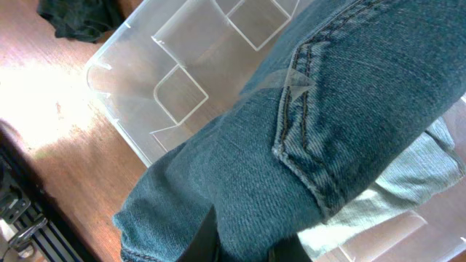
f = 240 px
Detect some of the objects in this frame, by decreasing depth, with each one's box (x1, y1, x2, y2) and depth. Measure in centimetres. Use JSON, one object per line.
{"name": "clear plastic bin", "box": [86, 0, 300, 166], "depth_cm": 39.1}
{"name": "black cloth", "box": [37, 0, 124, 42], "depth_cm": 37.7}

